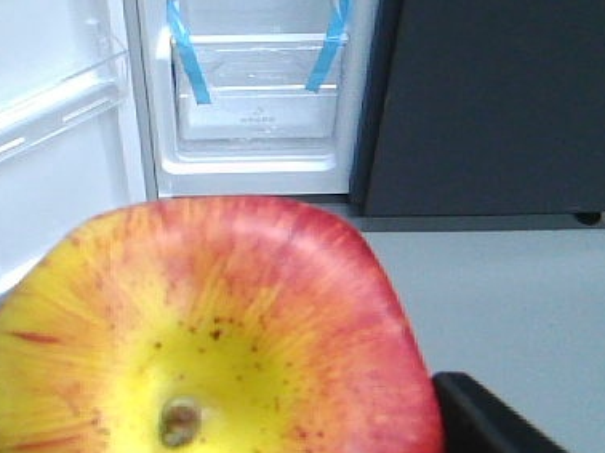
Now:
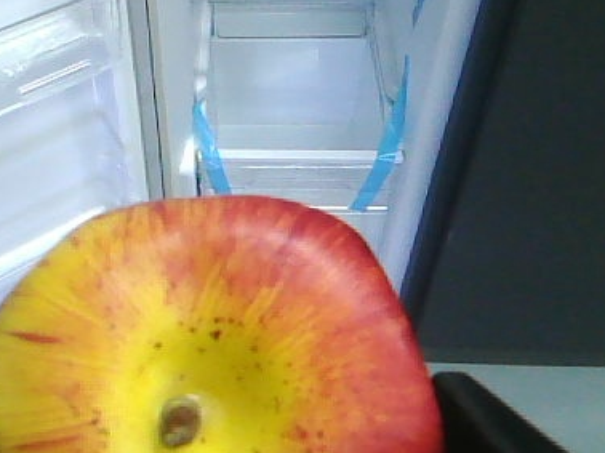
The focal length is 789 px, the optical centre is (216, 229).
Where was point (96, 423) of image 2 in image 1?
moved
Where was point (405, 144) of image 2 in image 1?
[349, 28]
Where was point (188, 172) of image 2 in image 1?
[164, 57]
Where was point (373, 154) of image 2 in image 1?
[322, 36]
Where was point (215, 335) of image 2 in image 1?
moved
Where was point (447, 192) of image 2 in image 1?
[382, 60]
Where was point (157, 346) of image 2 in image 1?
moved
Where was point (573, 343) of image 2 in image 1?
[500, 205]
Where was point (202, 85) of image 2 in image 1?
out of view
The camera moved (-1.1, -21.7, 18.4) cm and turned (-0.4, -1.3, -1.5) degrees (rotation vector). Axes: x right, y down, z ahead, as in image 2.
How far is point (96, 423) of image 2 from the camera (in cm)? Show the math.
Same point in image 1: it moved, so can't triangulate
Depth ≈ 10.0 cm
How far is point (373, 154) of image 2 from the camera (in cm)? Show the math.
Same point in image 1: (322, 36)
Lens distortion: small
With the camera's turn undone = (322, 36) rotated by (0.4, 1.3, 1.5) degrees = (346, 33)
Parallax in y = 33 − 154 = -121 px
Pixels from centre = 33 − 229 = -196 px
Depth = (focal length × move down − pixels from centre × move ahead) ÷ parallax = (789 × (-21.7) − (-196) × 18.4) ÷ (-121) = (-17121.3 − (-3606.4)) ÷ (-121) = -13514.9 ÷ (-121) = 111.7 cm
